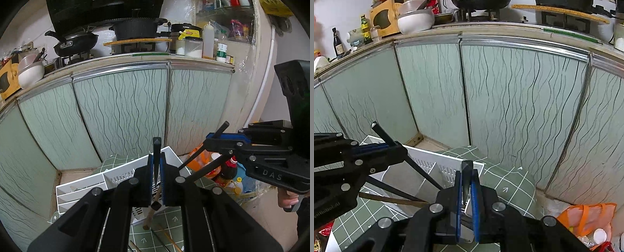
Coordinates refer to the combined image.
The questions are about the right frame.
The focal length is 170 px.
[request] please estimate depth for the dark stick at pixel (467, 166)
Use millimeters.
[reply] 116 millimeters.
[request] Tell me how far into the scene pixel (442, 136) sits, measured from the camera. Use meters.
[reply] 0.998 meters.
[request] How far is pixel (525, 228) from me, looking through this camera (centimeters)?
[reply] 6.0 centimeters.
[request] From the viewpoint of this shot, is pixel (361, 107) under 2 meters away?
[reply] Yes.
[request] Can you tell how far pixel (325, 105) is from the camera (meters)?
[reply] 0.547 meters.
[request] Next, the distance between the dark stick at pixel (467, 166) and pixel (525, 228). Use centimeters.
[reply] 6.4 centimeters.
